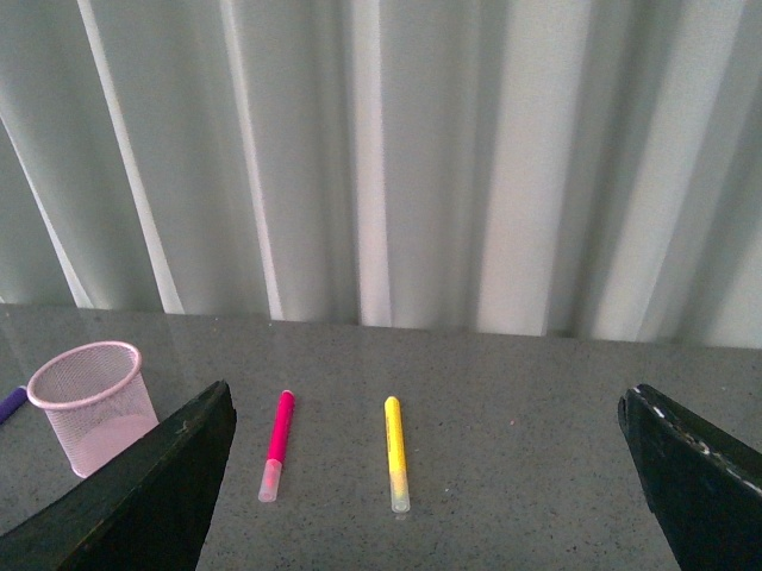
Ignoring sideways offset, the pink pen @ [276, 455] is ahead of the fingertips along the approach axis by 23.4 centimeters.
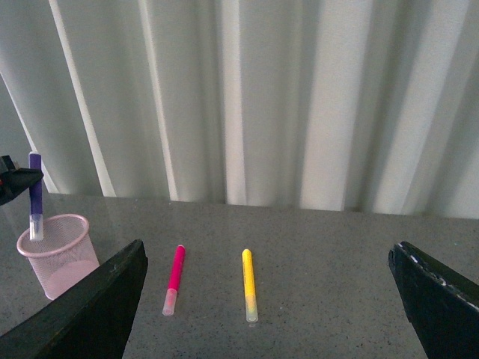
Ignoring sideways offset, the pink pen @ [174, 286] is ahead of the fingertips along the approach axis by 23.3 centimeters.
